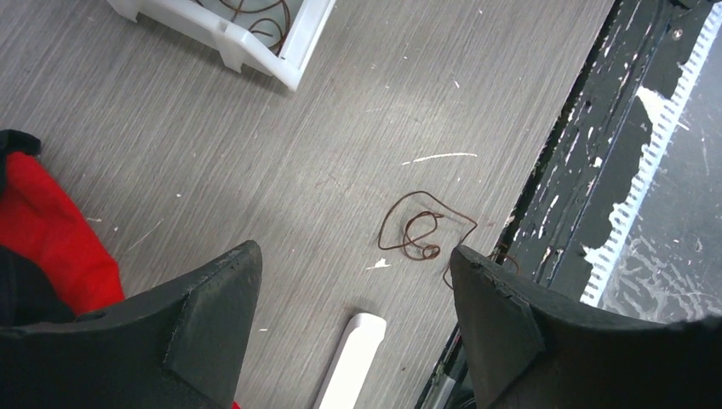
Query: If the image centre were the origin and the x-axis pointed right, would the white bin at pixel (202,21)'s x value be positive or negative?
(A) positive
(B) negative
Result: (B)
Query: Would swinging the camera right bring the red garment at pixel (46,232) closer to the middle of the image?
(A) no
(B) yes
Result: (A)
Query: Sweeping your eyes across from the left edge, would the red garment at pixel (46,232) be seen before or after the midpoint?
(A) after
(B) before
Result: (B)
